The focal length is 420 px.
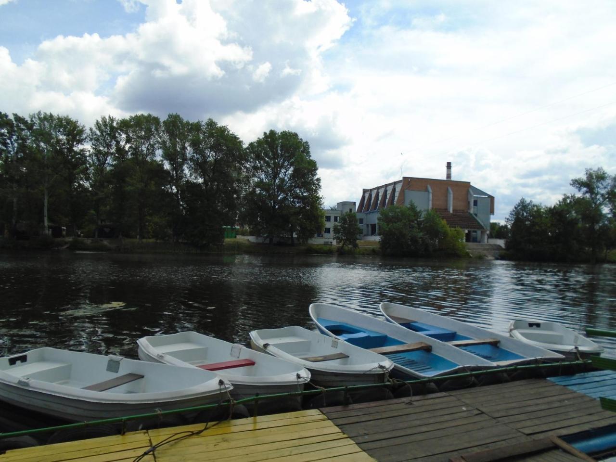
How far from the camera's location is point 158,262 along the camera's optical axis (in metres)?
39.2

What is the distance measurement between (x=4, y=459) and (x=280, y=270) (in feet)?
105

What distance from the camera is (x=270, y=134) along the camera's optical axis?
6738 centimetres

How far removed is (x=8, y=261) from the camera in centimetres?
3372

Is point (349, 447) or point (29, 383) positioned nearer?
point (349, 447)

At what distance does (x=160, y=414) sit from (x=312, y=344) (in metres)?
4.56

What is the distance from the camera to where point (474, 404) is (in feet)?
20.1

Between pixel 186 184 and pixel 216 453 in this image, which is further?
pixel 186 184

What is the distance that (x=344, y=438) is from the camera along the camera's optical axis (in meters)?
4.85

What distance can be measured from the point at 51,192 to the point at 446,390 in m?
59.6

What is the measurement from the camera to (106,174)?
5691 cm

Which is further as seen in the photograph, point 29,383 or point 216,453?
point 29,383

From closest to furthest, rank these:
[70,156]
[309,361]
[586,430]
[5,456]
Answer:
1. [5,456]
2. [586,430]
3. [309,361]
4. [70,156]

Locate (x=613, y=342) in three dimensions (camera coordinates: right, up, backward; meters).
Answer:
(9.29, -3.41, -12.65)

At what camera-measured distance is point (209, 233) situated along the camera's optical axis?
2309 inches

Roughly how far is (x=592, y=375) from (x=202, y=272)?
27.5 meters

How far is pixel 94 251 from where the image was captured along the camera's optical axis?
174 feet

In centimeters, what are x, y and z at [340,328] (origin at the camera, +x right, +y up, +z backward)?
(87, -262, -1117)

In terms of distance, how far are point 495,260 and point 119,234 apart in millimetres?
58724

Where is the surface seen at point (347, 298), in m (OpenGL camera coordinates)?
(2.02, -3.46, -21.42)

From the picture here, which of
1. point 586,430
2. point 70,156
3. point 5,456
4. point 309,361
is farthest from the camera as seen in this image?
point 70,156

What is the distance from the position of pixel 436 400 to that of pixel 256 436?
2886mm

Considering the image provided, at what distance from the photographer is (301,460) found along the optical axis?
4281 millimetres
